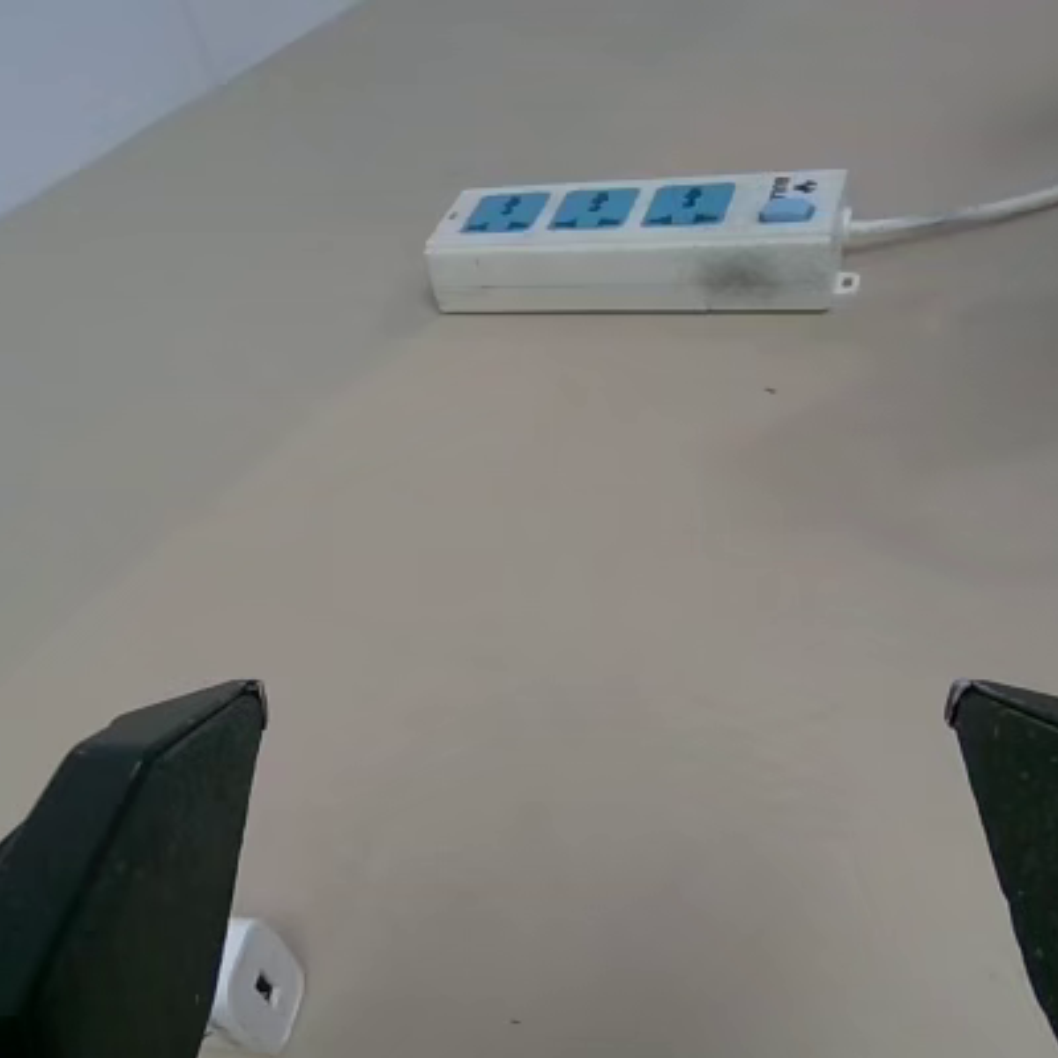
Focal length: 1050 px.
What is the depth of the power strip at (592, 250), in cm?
41.7
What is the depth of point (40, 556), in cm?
39.0
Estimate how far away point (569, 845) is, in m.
0.269
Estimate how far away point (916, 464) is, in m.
0.340
